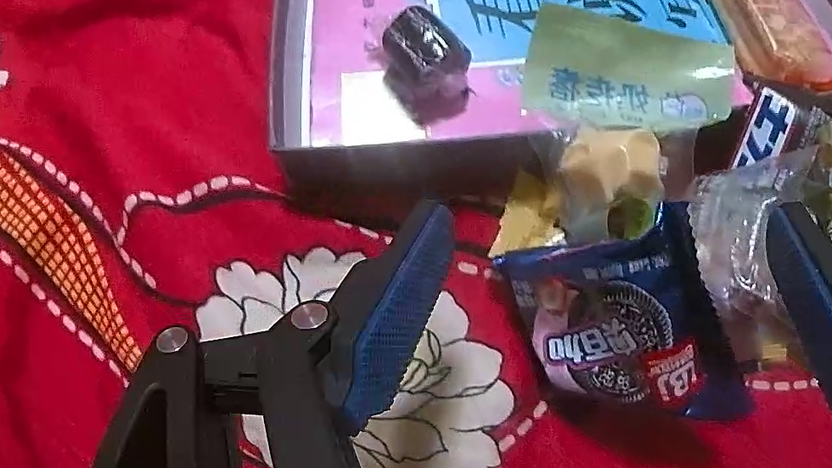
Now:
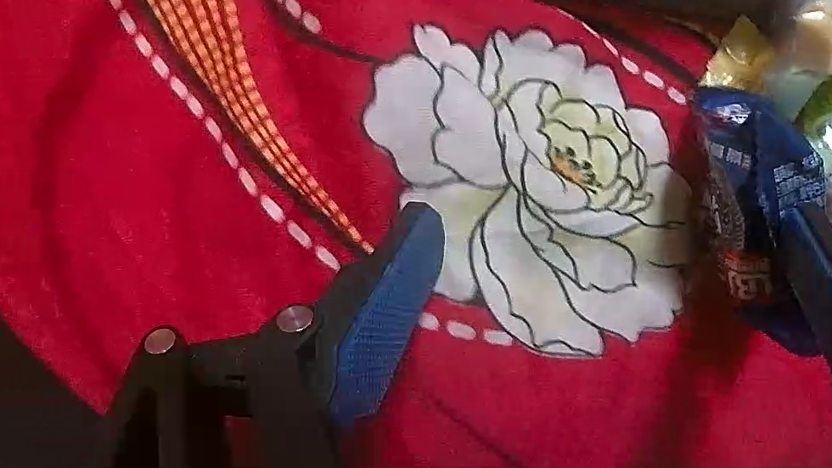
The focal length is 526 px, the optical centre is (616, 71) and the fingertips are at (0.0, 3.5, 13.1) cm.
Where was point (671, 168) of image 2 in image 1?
[468, 341]
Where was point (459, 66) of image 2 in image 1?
[261, 295]
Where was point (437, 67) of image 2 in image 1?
[239, 302]
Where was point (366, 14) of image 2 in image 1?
[182, 266]
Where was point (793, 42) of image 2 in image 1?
[566, 184]
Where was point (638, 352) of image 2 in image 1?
out of view
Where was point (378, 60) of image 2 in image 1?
[196, 304]
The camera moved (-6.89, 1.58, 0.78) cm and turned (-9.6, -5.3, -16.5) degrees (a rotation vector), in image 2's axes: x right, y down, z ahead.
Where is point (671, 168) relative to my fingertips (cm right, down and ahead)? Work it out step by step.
Match in image 1: (468, 341)
Lens distortion: too large to triangulate
Depth by eye ≈ 15.2 cm
Right of the camera = (x − centre x) × depth / focal length = (671 − 616) × 15.2 / 526 = 1.6 cm
Down from the camera = (y − centre y) × depth / focal length = (168 − 71) × 15.2 / 526 = 2.8 cm
Offset = (right, down, depth) − fingertips = (1.6, 2.8, 15.2) − (0.0, 3.5, 13.1) = (1.6, -0.7, 2.1) cm
Between the fingers? no
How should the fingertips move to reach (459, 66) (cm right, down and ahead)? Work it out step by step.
Match in image 1: (261, 295)
Lens distortion: too large to triangulate
Depth by eye ≈ 13.4 cm
Right of the camera = (x − centre x) × depth / focal length = (459 − 616) × 13.4 / 526 = -4.0 cm
Down from the camera = (y − centre y) × depth / focal length = (66 − 71) × 13.4 / 526 = -0.1 cm
Offset = (right, down, depth) − fingertips = (-4.0, -0.1, 13.4) − (0.0, 3.5, 13.1) = (-4.0, -3.6, 0.3) cm
Between the fingers? no
